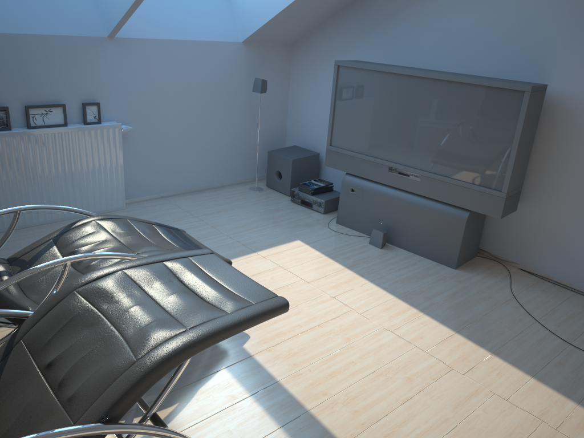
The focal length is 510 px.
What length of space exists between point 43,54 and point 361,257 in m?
2.97

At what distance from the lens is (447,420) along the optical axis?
7.98 feet

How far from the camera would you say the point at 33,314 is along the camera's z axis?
1.99 meters

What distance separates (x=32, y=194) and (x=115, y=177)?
70 centimetres

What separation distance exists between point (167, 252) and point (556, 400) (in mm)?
2183

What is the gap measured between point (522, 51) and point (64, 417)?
3745mm

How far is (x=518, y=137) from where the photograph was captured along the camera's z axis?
137 inches

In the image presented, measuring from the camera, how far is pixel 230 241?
4.19m

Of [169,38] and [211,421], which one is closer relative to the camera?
[211,421]

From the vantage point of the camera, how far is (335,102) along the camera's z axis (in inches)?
178

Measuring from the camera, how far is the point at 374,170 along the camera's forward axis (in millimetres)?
4367

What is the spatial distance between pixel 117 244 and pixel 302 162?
2847mm

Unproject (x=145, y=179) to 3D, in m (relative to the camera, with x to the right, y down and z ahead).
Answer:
(-1.42, -0.38, 4.88)

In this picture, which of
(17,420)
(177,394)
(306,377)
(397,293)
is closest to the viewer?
(17,420)

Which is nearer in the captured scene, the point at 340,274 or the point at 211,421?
the point at 211,421

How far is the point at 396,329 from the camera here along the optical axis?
314 cm

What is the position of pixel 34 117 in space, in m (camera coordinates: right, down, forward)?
(-2.04, -0.81, 4.01)

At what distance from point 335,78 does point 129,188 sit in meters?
2.17

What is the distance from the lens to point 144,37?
175 inches

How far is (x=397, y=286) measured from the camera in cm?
366

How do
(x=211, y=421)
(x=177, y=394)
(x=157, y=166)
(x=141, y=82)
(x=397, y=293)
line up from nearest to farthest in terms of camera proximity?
(x=211, y=421) < (x=177, y=394) < (x=397, y=293) < (x=141, y=82) < (x=157, y=166)

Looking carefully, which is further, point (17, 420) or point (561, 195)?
point (561, 195)

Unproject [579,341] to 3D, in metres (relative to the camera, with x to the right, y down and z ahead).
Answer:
(1.79, 0.76, 3.16)
